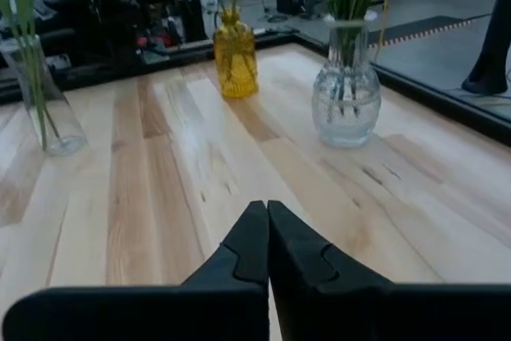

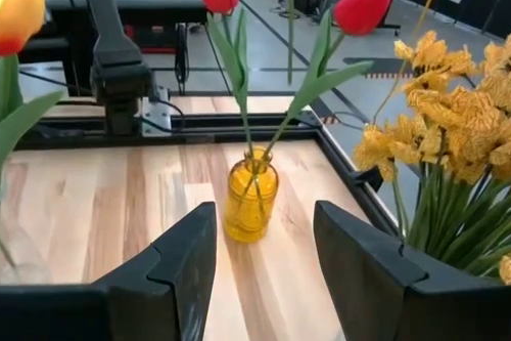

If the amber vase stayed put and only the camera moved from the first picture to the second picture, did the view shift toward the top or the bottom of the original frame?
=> the top
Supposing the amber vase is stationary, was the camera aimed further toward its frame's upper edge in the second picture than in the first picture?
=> yes
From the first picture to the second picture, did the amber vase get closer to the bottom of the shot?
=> yes
